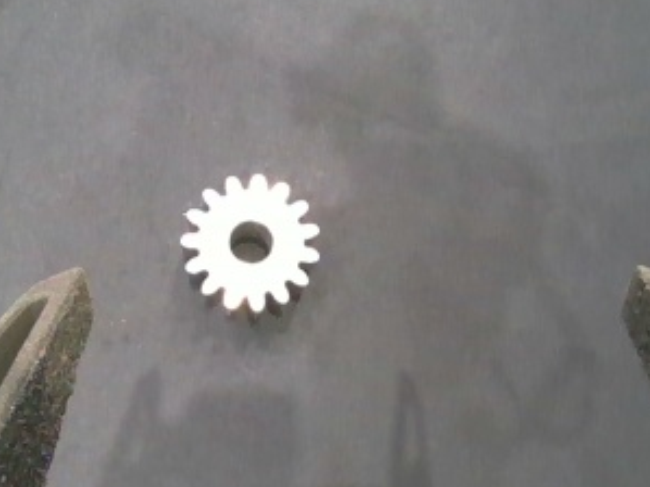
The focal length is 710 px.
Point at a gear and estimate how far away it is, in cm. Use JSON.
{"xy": [251, 235], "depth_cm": 26.9}
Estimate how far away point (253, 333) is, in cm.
28.1
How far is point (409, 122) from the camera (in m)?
0.296
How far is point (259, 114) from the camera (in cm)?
29.0
